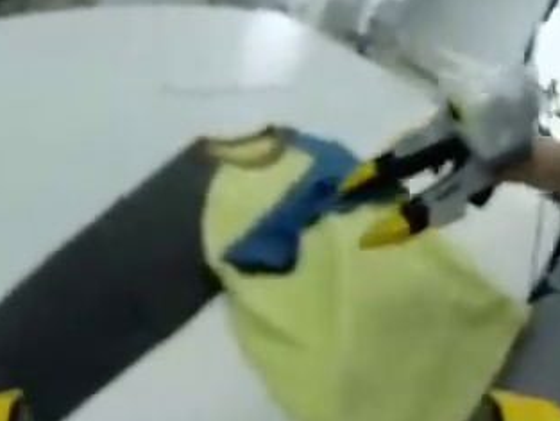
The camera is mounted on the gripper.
What's the camera's distance to the surface at (401, 36), in centimeters? Just the number.
428.1

What's the camera's distance to the surface at (142, 165), in centimeters? Just the number.
41.3

What's the camera's distance to the surface at (544, 178), in centimeters? Just the number.
27.6

What's the camera's distance to the surface at (519, 147), in centimeters? Just the number.
25.2

What's the camera's distance to the surface at (374, 60), in centimeters? Just the number.
377.4

